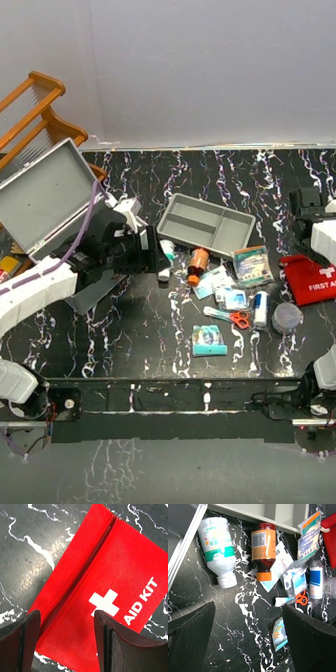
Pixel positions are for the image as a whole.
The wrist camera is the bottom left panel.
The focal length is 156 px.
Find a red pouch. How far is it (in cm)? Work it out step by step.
Pixel: (118, 574)
Endpoints: (52, 659), (140, 533)
Size in the image = sqrt((140 - 52)^2 + (659 - 533)^2) = 154 px
Real size ≈ 17.7 cm
Distance from the camera = focal length * real size / size in the image = 156 * 17.7 / 154 = 17.9 cm
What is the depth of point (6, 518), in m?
0.172
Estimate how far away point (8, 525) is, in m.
0.173
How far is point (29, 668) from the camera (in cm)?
10.8
